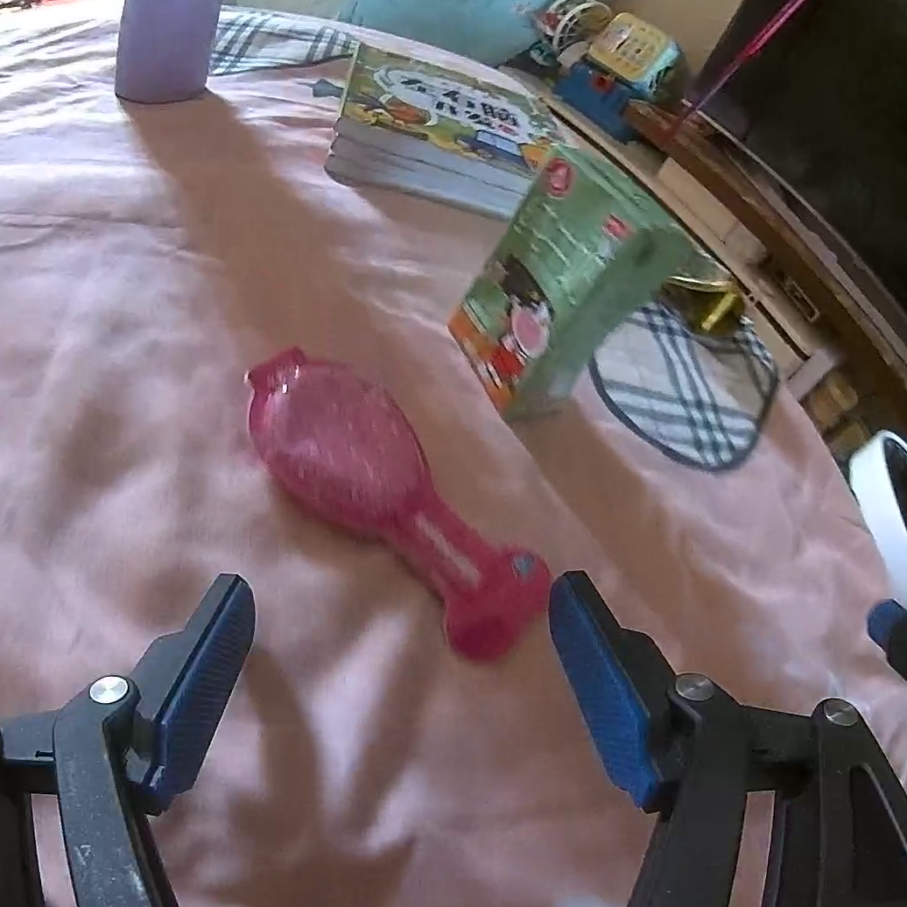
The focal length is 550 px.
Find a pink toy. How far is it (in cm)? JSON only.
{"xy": [330, 432], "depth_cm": 14.7}
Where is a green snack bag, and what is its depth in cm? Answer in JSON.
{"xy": [587, 251], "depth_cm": 14.6}
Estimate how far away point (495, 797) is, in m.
0.112
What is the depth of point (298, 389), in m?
0.151
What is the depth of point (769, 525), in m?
0.200
